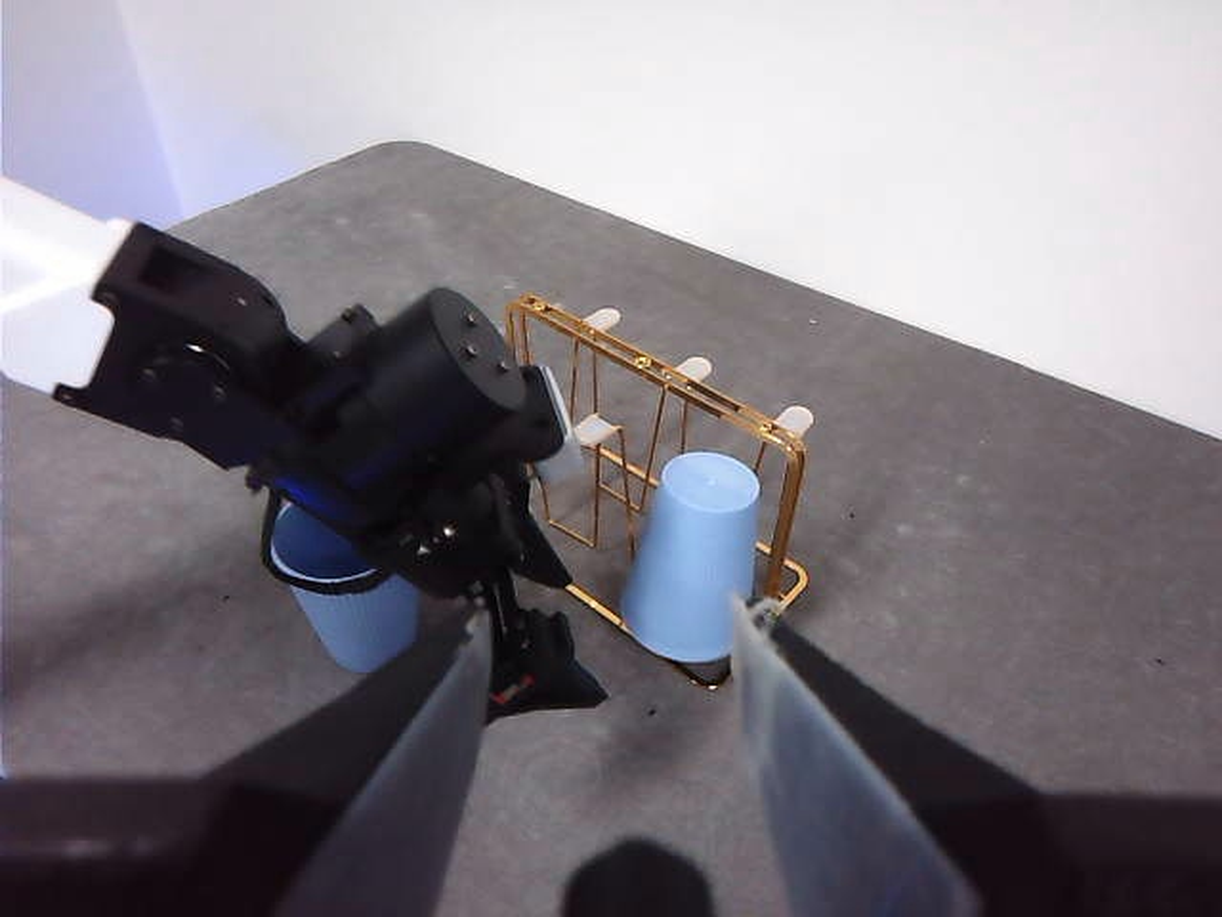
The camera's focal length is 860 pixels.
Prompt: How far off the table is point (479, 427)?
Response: 261 mm

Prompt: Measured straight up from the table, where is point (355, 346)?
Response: 285 mm

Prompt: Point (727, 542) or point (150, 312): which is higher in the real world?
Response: Point (150, 312)

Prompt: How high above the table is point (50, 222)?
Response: 333 mm

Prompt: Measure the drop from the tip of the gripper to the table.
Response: 371 mm

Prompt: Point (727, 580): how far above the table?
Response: 100 mm

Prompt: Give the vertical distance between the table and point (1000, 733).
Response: 0 mm

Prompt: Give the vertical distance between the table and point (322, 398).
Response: 274 mm

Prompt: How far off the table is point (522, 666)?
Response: 163 mm

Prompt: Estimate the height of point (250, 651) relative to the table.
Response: 0 mm

